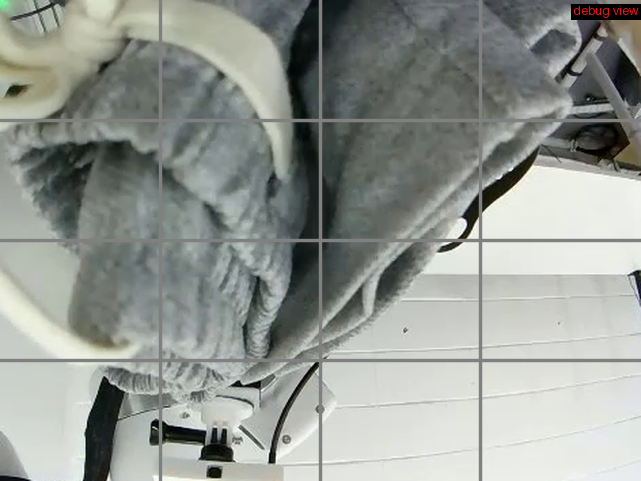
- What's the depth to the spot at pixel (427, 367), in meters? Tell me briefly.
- 1.60 m.
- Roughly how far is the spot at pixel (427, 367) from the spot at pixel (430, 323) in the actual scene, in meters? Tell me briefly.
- Best guess: 0.15 m.
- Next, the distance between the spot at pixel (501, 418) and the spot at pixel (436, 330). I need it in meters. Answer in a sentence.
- I get 0.39 m.
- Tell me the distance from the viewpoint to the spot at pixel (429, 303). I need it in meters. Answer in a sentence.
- The camera is 1.68 m from the spot at pixel (429, 303).
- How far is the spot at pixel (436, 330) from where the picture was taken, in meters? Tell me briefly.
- 1.65 m or so.
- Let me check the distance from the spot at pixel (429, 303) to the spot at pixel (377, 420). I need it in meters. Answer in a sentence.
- The distance is about 0.44 m.
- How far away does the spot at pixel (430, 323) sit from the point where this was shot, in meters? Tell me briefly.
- 1.66 m, roughly.
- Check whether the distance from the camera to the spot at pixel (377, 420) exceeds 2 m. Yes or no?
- No.
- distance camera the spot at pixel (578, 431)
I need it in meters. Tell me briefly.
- Approximately 1.56 m.
